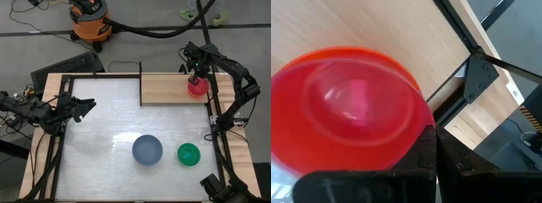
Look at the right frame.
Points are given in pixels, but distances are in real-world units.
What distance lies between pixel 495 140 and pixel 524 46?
0.72 meters

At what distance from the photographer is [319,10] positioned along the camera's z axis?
135 millimetres

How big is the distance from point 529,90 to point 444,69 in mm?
1645

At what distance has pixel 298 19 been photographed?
0.14 m

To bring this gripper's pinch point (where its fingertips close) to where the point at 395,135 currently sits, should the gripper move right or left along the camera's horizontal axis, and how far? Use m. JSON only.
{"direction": "left", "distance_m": 0.026}

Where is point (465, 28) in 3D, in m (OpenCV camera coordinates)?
(0.065, -0.080, 0.196)

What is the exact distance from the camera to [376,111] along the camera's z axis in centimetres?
16.0

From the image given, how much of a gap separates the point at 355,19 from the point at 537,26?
60.12 inches

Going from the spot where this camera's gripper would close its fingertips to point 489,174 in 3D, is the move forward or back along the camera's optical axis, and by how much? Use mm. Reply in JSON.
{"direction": "back", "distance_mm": 70}

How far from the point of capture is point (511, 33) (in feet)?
3.92

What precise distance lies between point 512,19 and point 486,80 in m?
1.19

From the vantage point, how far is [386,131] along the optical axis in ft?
0.52

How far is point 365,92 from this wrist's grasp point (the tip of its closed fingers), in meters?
0.07

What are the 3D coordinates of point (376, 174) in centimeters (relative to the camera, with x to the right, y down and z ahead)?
(-0.6, 1.4, 3.5)

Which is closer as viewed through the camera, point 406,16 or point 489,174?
point 489,174

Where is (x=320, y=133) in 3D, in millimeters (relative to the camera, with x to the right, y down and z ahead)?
(-71, 27, 155)

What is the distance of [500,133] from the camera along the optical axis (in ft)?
4.36

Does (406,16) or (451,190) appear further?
(406,16)

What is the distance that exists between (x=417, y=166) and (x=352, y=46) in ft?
0.40

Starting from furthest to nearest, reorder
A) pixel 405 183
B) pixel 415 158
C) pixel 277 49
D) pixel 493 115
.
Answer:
pixel 493 115 > pixel 277 49 > pixel 415 158 > pixel 405 183

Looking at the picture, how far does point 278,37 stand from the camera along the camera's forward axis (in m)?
0.14

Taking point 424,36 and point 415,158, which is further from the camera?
point 424,36

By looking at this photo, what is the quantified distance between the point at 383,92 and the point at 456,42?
88 millimetres

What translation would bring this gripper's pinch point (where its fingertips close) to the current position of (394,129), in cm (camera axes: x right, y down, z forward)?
(-2.7, 0.5, 4.9)

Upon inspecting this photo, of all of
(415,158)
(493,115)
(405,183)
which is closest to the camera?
(405,183)

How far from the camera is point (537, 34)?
125.9 cm

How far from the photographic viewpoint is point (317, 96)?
0.15 metres
